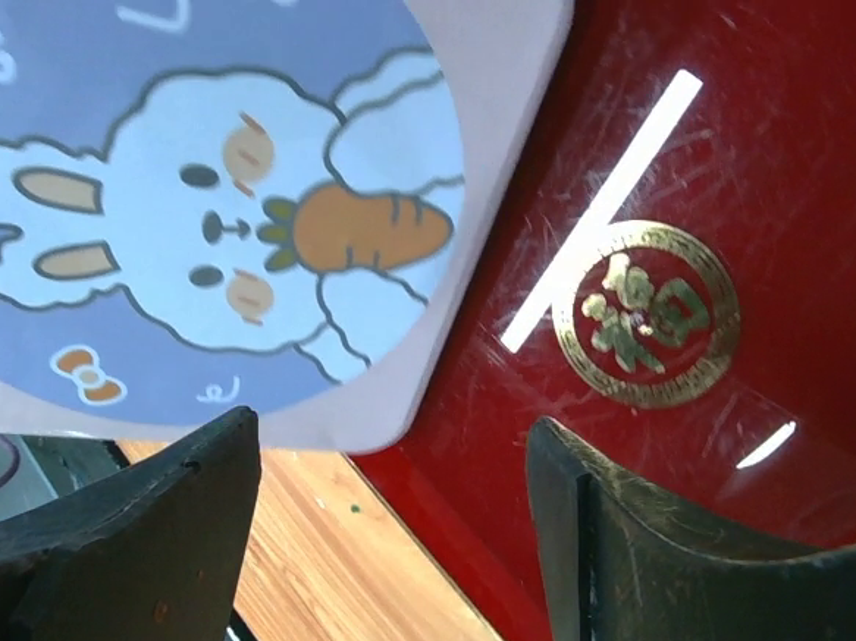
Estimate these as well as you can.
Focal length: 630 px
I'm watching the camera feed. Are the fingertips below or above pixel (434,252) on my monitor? Below.
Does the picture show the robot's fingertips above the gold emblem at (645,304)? No.
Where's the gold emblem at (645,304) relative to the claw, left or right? Right.
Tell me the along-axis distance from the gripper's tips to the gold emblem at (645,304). 4.6 centimeters.
